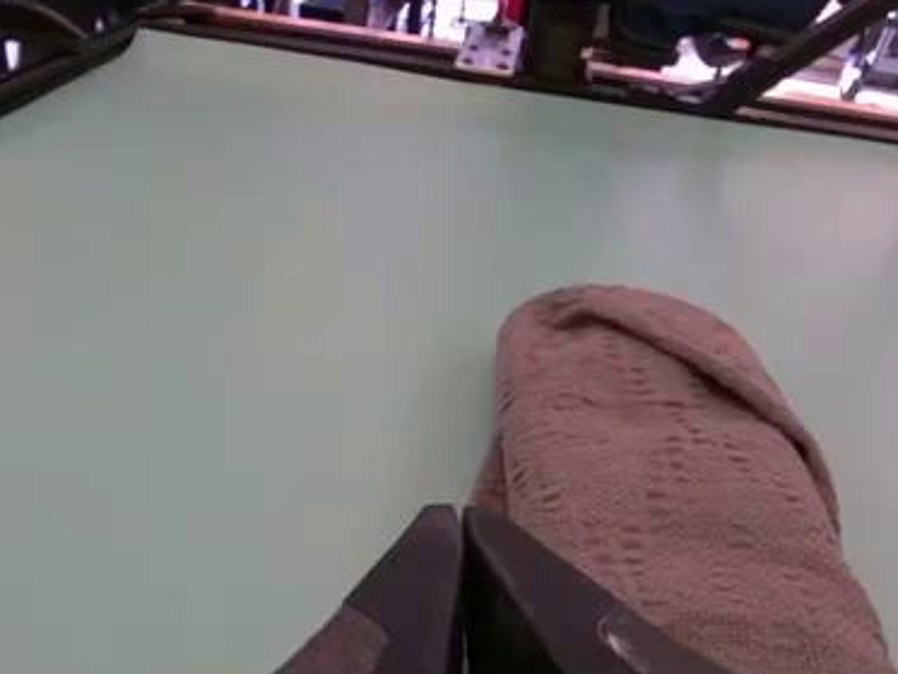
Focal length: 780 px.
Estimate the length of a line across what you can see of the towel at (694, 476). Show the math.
Actual span ≈ 15.0 cm
Edge pixels: (496, 343), (863, 590)
Span in pixels = √((863 - 496)² + (590 - 343)²) = 442 px
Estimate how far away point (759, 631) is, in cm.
19.1
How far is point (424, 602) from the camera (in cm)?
7.5
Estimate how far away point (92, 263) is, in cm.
39.2
